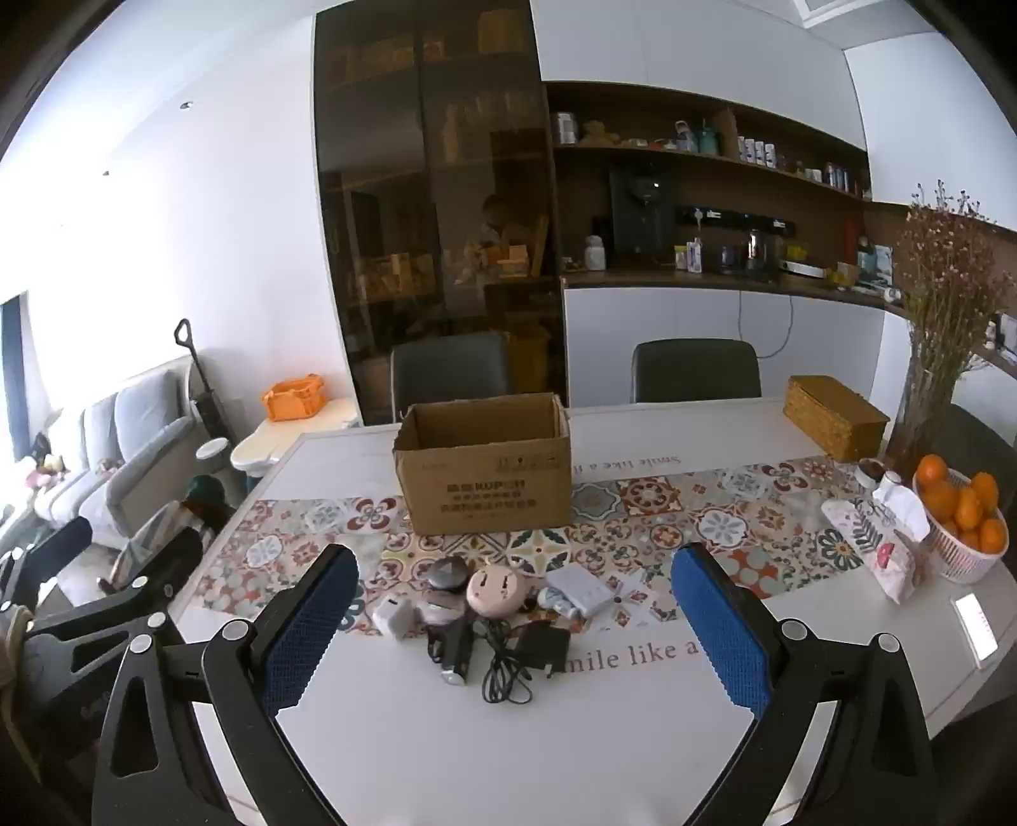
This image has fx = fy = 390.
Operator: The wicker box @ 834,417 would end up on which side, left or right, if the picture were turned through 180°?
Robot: left
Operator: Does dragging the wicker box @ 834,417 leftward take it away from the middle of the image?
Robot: no
